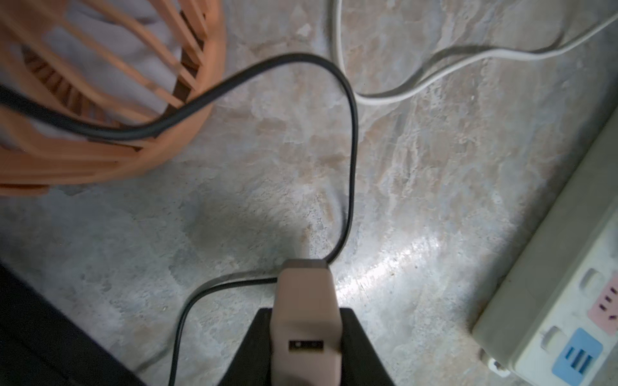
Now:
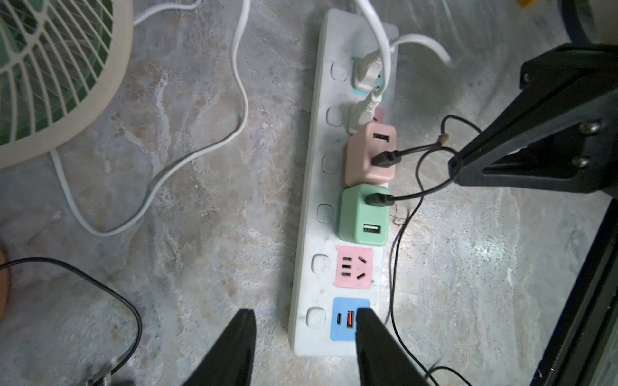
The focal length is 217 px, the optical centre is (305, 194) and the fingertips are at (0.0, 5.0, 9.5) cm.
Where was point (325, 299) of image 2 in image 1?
[571, 324]
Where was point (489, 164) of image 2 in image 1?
out of view
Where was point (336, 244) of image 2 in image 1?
[615, 268]
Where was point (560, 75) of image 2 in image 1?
out of view
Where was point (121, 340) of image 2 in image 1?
[308, 246]
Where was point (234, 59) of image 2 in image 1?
out of view
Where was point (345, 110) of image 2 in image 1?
out of view
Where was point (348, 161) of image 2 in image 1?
out of view
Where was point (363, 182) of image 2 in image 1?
out of view
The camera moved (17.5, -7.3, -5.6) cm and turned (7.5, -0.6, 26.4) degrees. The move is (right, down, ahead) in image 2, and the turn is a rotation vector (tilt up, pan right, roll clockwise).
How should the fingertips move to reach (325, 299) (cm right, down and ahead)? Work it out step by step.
Match in image 1: (571, 324)
Lens distortion: small
Without the rotation = (571, 324) rotated by (-7.5, 0.6, -26.4) degrees = (629, 220)
Disparity in x = 629 - 325 = 304 px
Pixels from centre = 629 - 305 = 324 px
Depth = (focal length × move right - pixels from centre × move ahead) / disparity = (217 × 17.5 - 324 × (-5.6)) / 304 = (3797.5 - (-1814.4)) / 304 = 5611.9 / 304 = 18.5 cm
Right of the camera ≈ 1.7 cm
Down from the camera ≈ 8.4 cm
From the fingertips = (right, down, depth) - fingertips = (1.7, 8.4, 18.5) - (0.0, 5.0, 9.5) = (1.7, 3.4, 9.0) cm
If I closed now, would that point be between the fingertips? no
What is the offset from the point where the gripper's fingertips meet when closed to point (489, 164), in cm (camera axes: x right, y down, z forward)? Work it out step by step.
Match in image 1: out of view, so can't triangulate
Estimated depth ≈ 14.3 cm
Right of the camera = (x - centre x) × depth / focal length = (489 - 305) × 14.3 / 217 = 12.1 cm
Down from the camera = (y - centre y) × depth / focal length = (164 - 194) × 14.3 / 217 = -2.0 cm
From the fingertips = (right, down, depth) - fingertips = (12.1, -2.0, 14.3) - (0.0, 5.0, 9.5) = (12.1, -7.0, 4.8) cm
If I closed now, would that point be between the fingertips? no
